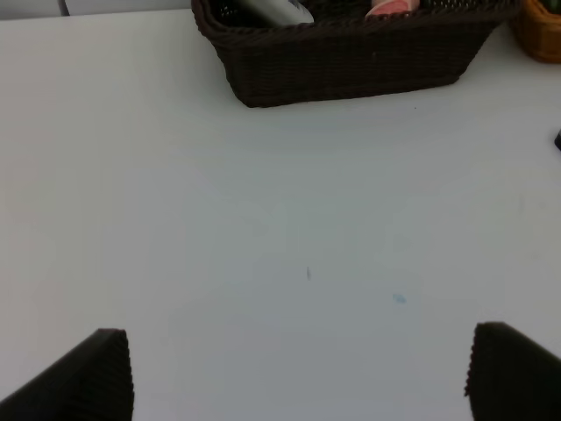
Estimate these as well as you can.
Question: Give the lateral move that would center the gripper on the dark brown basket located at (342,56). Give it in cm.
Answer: Right: 5 cm

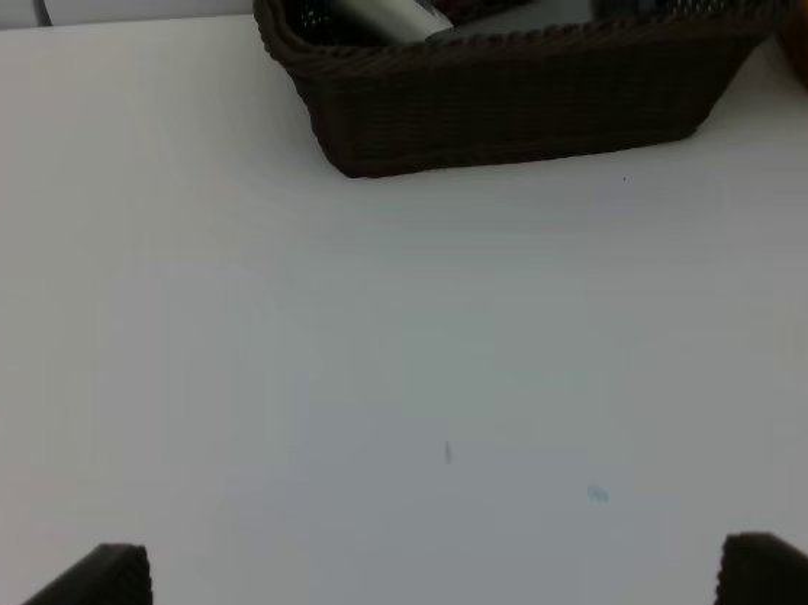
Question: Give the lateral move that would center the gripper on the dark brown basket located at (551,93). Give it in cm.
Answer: Right: 8 cm

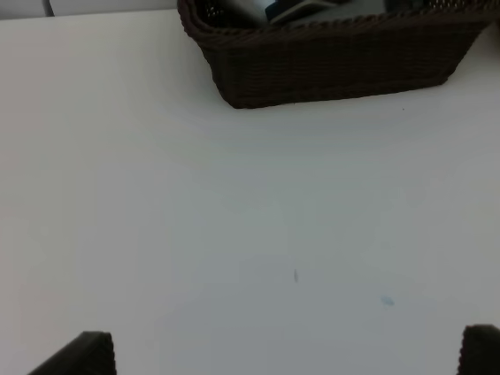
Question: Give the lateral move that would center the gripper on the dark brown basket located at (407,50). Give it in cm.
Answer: Right: 13 cm

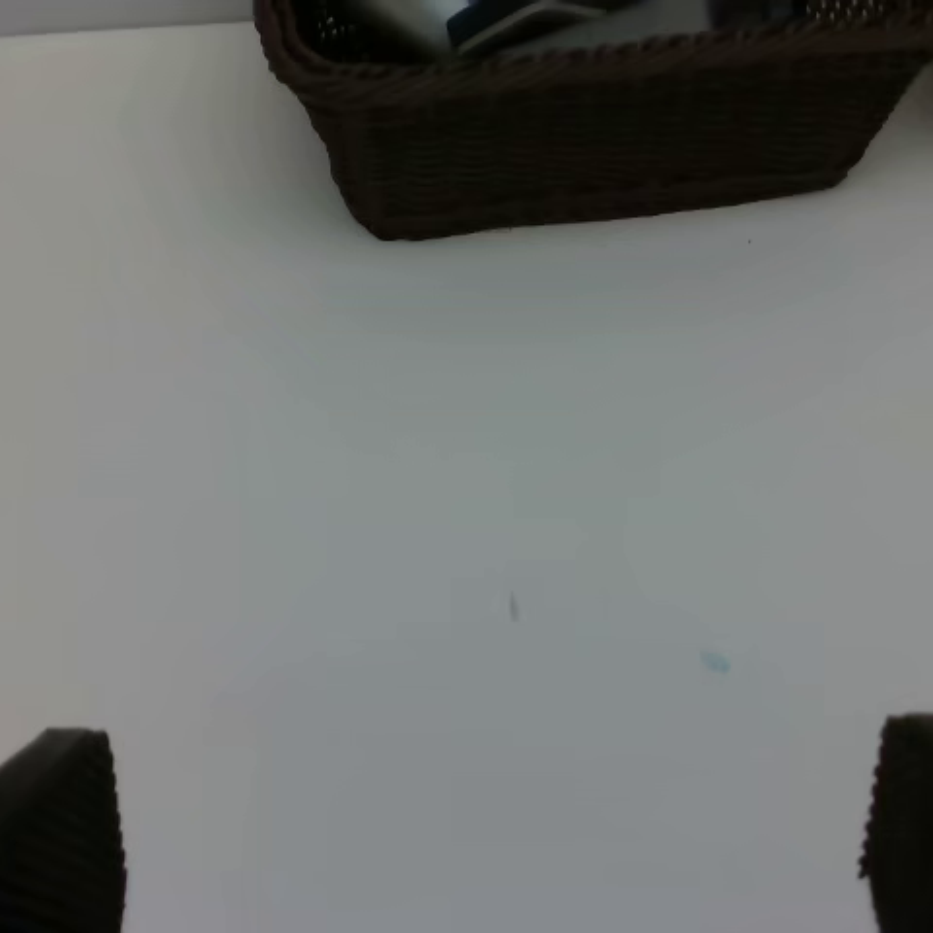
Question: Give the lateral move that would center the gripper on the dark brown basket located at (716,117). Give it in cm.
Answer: Right: 11 cm

